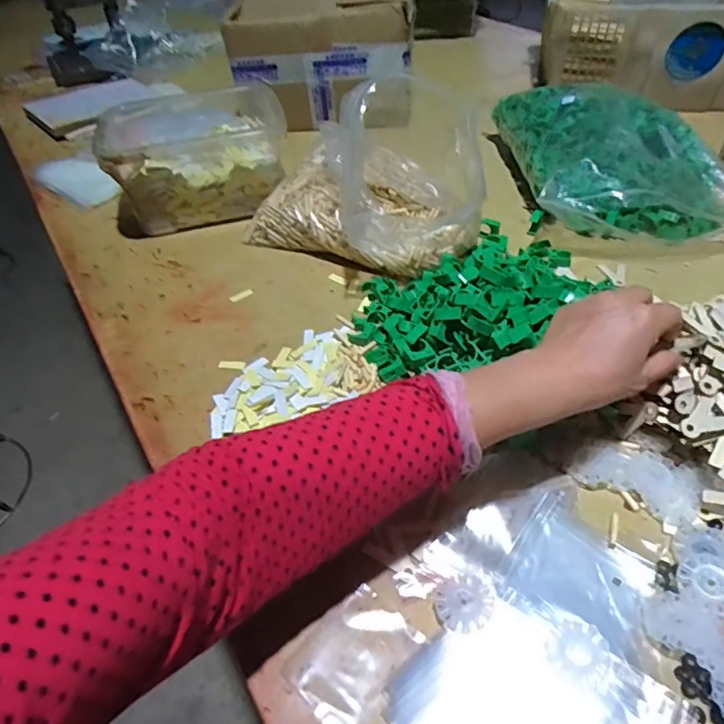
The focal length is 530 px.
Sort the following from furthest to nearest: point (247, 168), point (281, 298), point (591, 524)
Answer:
point (247, 168) → point (281, 298) → point (591, 524)

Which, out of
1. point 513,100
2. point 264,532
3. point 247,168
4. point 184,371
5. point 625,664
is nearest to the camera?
point 264,532

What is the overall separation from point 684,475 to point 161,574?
0.39 m

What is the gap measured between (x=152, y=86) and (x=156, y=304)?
791 mm

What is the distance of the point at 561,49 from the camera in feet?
2.87

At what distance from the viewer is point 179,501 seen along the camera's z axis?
25.9 centimetres

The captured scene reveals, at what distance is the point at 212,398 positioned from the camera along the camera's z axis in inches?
19.71

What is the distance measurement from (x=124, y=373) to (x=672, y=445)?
52.9 cm

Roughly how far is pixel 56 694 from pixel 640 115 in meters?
0.81

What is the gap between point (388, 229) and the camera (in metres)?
0.62

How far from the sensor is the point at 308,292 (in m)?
0.62

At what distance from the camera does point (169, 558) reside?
23.6cm

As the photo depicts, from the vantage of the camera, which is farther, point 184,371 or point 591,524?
point 184,371

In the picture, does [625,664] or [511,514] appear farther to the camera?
[511,514]

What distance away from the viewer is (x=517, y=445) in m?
0.43

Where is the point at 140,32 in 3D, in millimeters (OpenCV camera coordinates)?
(-500, -746, 1189)

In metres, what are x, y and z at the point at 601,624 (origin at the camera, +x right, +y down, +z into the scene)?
(0.159, 0.175, 0.349)

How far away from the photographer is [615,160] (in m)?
0.67

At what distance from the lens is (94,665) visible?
20.0cm

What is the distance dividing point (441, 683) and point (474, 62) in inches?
54.21

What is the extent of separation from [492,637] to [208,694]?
831 mm

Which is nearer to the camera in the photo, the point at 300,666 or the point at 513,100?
the point at 300,666

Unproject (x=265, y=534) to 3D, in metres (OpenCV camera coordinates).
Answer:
(-0.052, 0.093, 0.283)
